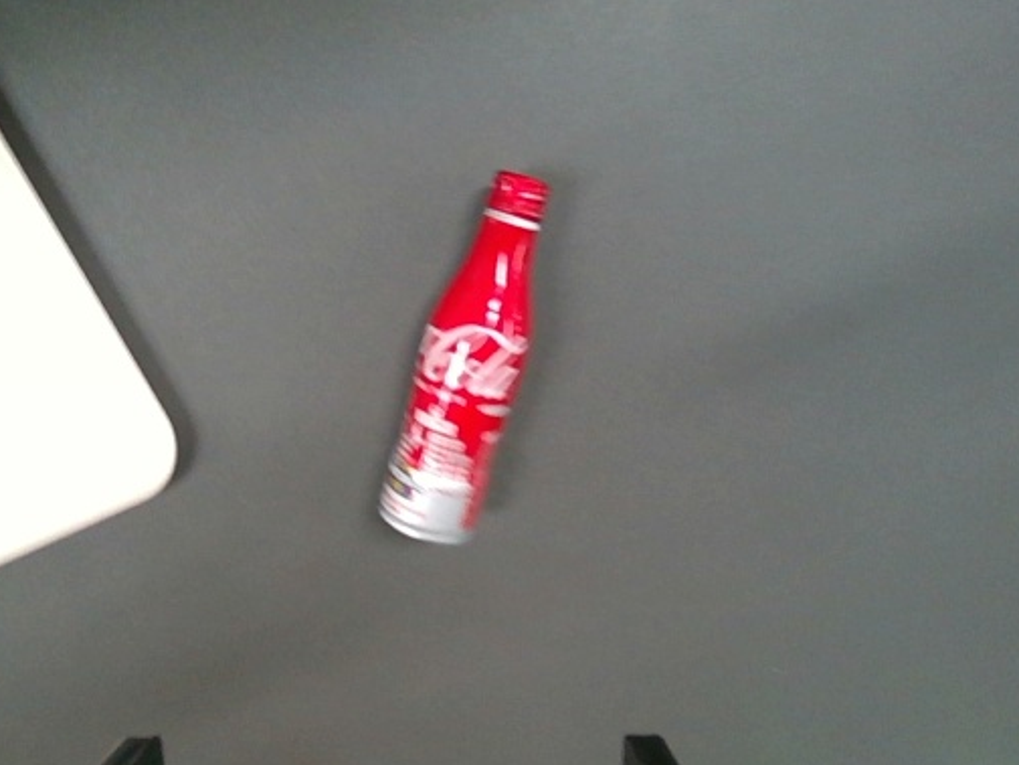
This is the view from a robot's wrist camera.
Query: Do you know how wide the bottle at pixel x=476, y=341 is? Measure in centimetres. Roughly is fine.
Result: Roughly 5 cm.
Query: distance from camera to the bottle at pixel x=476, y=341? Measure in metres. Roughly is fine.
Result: Roughly 0.37 m.
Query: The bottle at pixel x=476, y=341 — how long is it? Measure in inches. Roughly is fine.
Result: Roughly 7 in.
